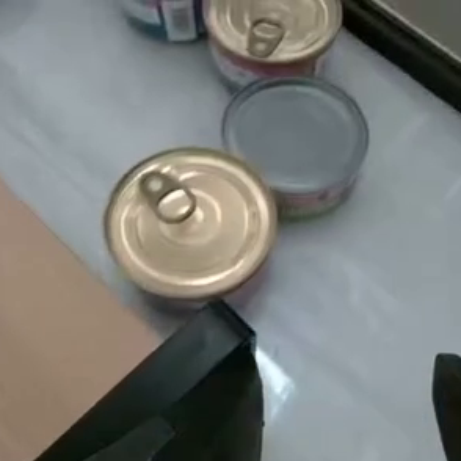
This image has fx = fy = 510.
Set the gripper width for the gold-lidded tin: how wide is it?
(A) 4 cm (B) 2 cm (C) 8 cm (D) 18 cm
(C) 8 cm
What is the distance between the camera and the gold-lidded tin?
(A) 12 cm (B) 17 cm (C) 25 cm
(C) 25 cm
